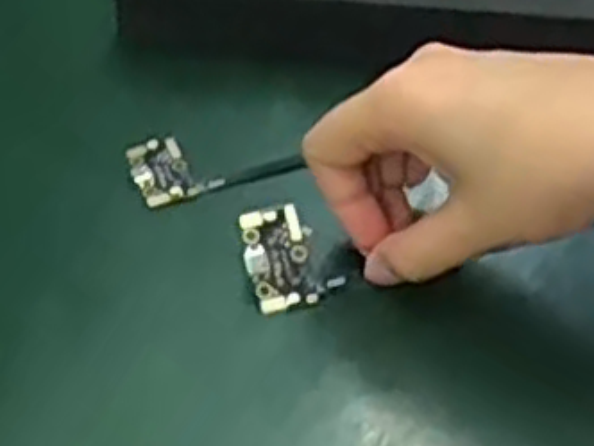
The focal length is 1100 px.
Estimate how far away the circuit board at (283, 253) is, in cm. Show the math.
Edges: (269, 207), (288, 311)
True size: about 3.7 cm
Apparent size = sqrt((288 - 269)^2 + (311 - 207)^2) = 106 px
Distance = focal length * true size / apparent size = 1100 * 3.7 / 106 = 38.4 cm
